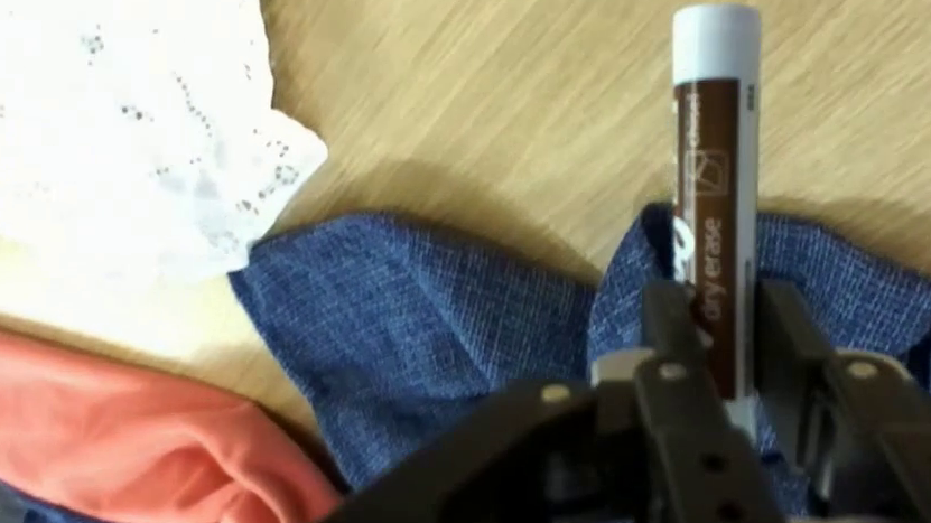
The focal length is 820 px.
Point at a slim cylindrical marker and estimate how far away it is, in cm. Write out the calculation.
Pixel: (714, 165)
Edge pixels: (673, 223), (755, 223)
Span in pixels = 755 - 673 = 82 px
Physical span ≈ 1.6 cm
Depth = focal length * physical span / span in pixels = 820 * 1.6 / 82 = 16.0 cm
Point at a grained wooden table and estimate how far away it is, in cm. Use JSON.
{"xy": [493, 9], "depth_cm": 30.0}
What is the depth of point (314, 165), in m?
0.363
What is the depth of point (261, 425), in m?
0.447
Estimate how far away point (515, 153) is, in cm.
32.8
